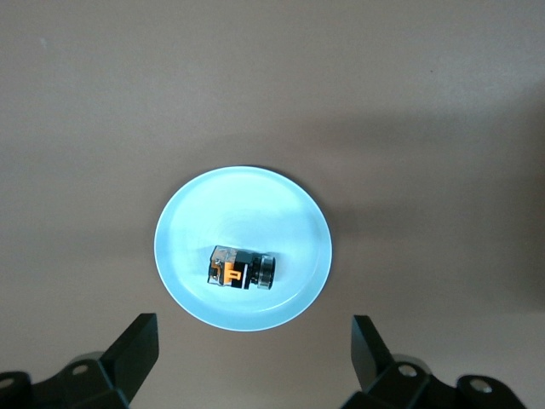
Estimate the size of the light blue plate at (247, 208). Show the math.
Real size ≈ 18.6 cm
Edges: (154, 248), (331, 248)
Apparent size = 331 - 154 = 177 px
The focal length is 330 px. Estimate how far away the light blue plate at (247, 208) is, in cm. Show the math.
Distance from the camera = focal length * real size / apparent size = 330 * 18.6 / 177 = 34.7 cm
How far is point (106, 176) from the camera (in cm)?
34.4
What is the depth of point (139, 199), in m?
0.35
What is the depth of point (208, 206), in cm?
34.6
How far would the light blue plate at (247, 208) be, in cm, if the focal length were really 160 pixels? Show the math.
Distance from the camera = focal length * real size / apparent size = 160 * 18.6 / 177 = 16.8 cm
